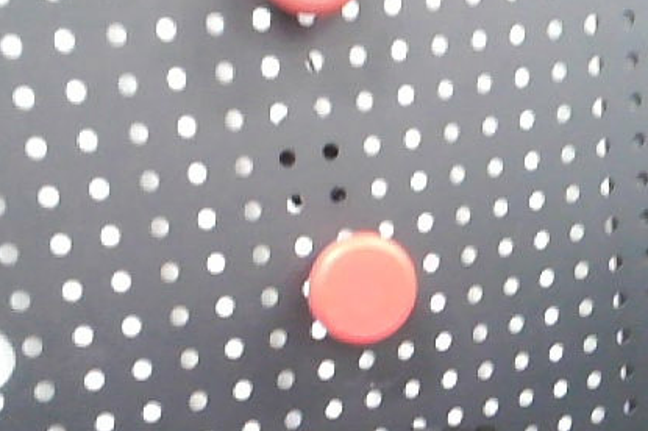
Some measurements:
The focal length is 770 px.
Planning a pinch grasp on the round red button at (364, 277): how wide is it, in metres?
0.038
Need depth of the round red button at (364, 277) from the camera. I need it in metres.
0.269
